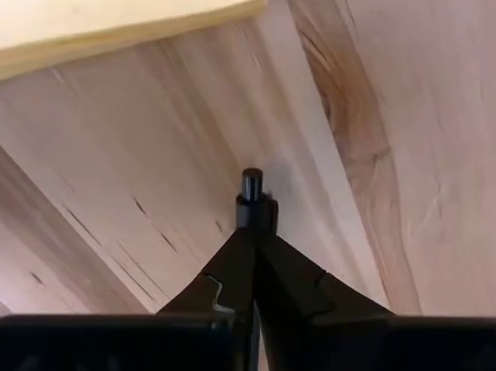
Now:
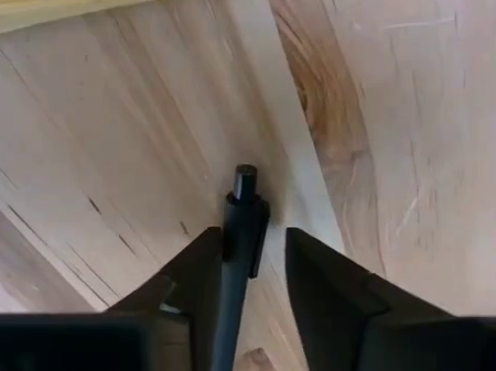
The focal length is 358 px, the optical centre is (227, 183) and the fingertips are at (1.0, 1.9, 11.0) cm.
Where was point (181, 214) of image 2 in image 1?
[216, 213]
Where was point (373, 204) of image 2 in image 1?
[395, 203]
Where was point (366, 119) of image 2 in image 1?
[386, 123]
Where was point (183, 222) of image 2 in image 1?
[218, 221]
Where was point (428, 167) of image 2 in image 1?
[448, 168]
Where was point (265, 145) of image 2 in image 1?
[291, 149]
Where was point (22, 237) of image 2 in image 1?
[78, 236]
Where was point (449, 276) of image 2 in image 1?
[473, 272]
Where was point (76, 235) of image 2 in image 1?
[124, 233]
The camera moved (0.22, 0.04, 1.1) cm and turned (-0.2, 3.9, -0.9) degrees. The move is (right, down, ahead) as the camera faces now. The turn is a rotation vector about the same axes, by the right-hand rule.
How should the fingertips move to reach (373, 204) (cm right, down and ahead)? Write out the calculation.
Match in image 1: (395, 203)
Lens distortion: small
Without the rotation = (395, 203) rotated by (0.2, -3.9, 0.9) degrees = (366, 204)
Disparity in x = 366 - 373 = -7 px, too small to triangulate
Estimated depth ≈ 11.6 cm
Right of the camera = (x - centre x) · depth / focal length = (373 - 227) · 11.6 / 358 = 4.7 cm
Down from the camera = (y - centre y) · depth / focal length = (204 - 183) · 11.6 / 358 = 0.7 cm
From the fingertips = (right, down, depth) - fingertips = (4.7, 0.7, 11.6) - (1.0, 1.9, 11.0) = (3.7, -1.2, 0.6) cm
Between the fingers? maybe
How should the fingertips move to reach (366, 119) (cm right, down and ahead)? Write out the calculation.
Match in image 1: (386, 123)
Lens distortion: small
Without the rotation = (386, 123) rotated by (0.2, -3.9, 0.9) degrees = (359, 126)
Disparity in x = 359 - 366 = -7 px, too small to triangulate
Estimated depth ≈ 10.0 cm
Right of the camera = (x - centre x) · depth / focal length = (366 - 227) · 10.0 / 358 = 3.9 cm
Down from the camera = (y - centre y) · depth / focal length = (119 - 183) · 10.0 / 358 = -1.8 cm
From the fingertips = (right, down, depth) - fingertips = (3.9, -1.8, 10.0) - (1.0, 1.9, 11.0) = (2.9, -3.7, -1.0) cm
Between the fingers? no
